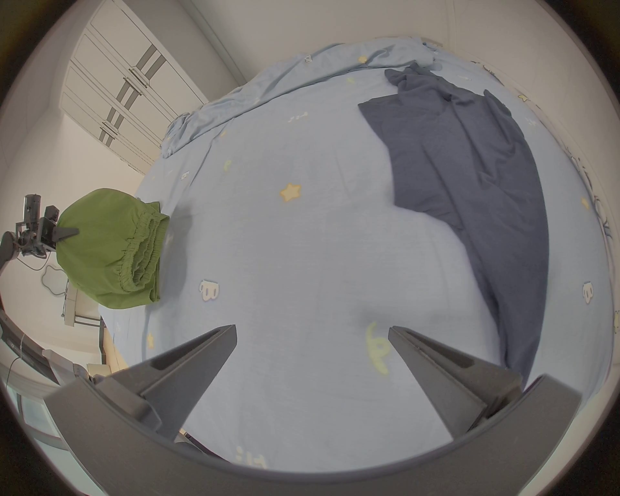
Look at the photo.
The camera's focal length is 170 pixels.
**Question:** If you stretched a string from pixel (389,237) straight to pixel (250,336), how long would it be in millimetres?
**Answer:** 201 mm

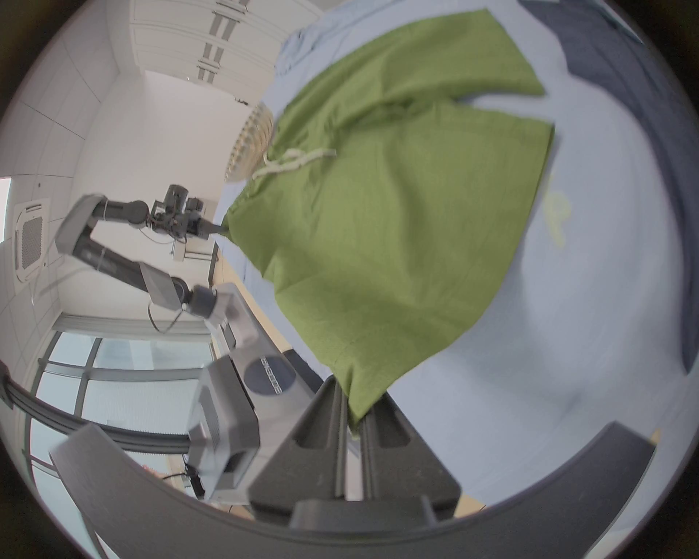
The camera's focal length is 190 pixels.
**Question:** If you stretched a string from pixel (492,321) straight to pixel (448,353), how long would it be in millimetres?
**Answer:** 39 mm

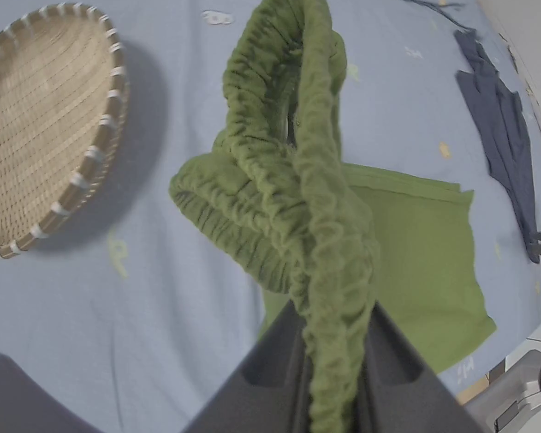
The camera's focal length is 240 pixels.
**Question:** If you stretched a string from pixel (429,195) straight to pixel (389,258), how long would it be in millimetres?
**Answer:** 123 mm

